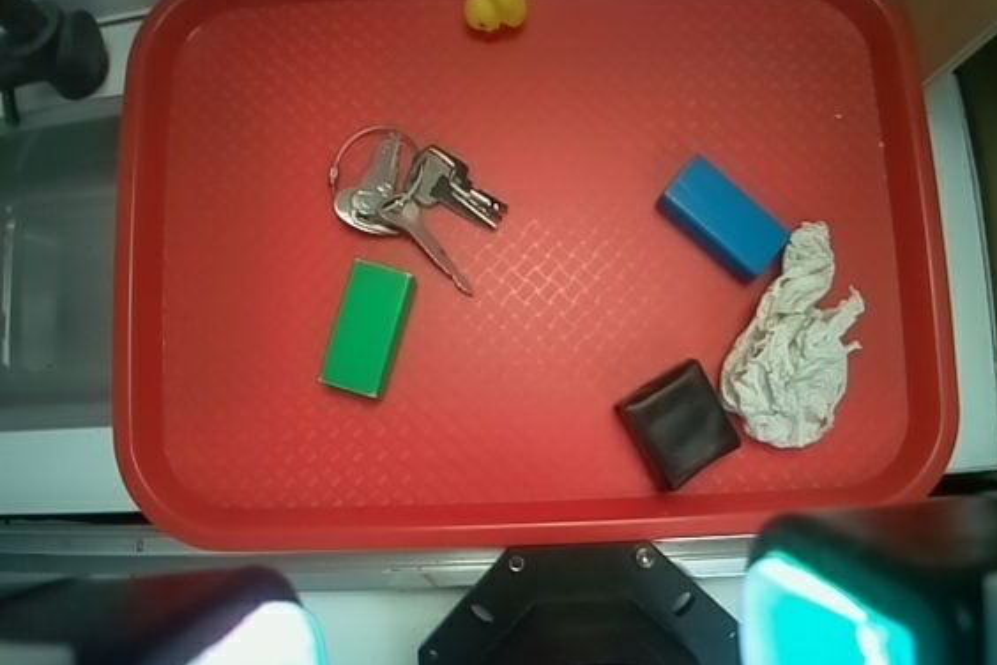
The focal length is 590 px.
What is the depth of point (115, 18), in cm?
31.5
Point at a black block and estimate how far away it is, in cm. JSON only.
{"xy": [676, 423], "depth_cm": 28.8}
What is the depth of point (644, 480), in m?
0.303
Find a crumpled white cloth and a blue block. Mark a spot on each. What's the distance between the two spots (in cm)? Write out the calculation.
Crumpled white cloth: at (792, 343), depth ≈ 30.1 cm
Blue block: at (722, 218), depth ≈ 30.1 cm
Offset in the image plane ≈ 7.5 cm
Depth offset = 30.1 − 30.1 = 0.0 cm
Total distance = √(offset in the image plane² + depth offset²) = √(7.5² + 0.0²) = 7.5 cm
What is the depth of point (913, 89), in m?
0.303
